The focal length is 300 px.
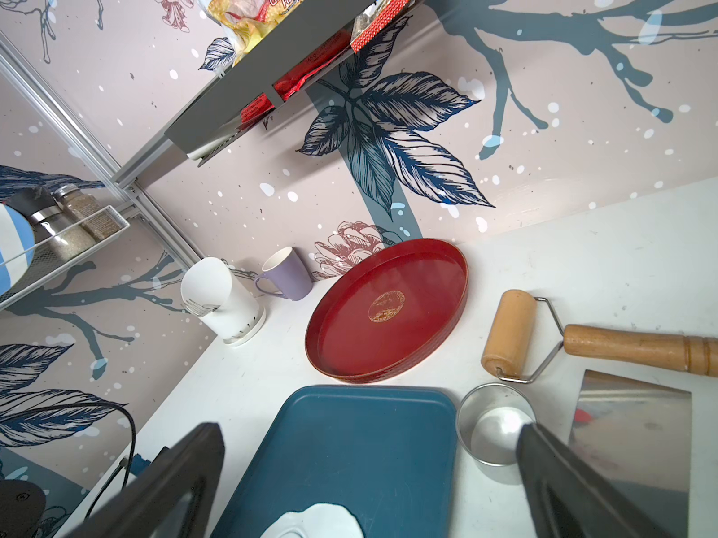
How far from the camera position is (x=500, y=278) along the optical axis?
43.9 cm

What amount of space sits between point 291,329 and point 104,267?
464 millimetres

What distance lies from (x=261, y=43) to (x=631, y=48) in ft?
1.46

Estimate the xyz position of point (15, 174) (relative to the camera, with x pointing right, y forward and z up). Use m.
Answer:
(-0.684, 0.625, 0.177)

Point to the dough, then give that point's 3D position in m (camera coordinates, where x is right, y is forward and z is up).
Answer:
(315, 521), at (-0.043, 0.308, -0.237)

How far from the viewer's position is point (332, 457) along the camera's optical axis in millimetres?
356

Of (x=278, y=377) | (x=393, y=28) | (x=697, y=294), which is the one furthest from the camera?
(x=278, y=377)

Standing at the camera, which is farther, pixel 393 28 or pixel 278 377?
pixel 278 377

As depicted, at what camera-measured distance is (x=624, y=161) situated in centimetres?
41.8

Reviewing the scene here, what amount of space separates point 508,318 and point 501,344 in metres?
0.04

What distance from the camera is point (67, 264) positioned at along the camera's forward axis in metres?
0.60

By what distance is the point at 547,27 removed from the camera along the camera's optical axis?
1.232 ft

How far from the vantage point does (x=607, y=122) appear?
405 millimetres

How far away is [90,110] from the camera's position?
26.46 inches

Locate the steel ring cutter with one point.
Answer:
[492,428]

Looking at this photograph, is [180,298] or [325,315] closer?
[325,315]

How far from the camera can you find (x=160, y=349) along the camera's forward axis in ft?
2.54

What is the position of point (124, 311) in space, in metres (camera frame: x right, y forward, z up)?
(-0.549, 0.731, -0.093)

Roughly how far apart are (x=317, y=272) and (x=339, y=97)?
0.37 m
